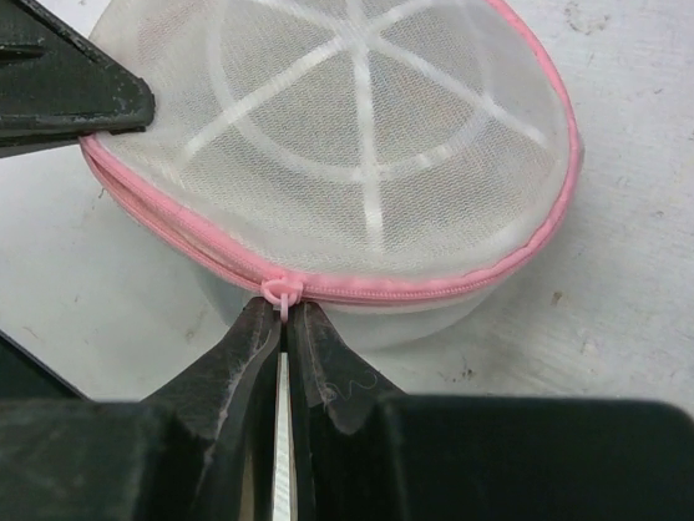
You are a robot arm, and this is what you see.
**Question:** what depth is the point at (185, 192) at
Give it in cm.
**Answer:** 15 cm

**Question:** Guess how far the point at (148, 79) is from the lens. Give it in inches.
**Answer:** 6 in

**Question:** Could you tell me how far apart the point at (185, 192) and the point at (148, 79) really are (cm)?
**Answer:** 4 cm

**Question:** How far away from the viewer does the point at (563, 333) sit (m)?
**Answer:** 0.24 m

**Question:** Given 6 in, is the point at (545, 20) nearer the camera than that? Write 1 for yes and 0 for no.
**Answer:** 0

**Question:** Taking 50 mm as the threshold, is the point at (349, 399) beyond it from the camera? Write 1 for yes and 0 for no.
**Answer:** 1

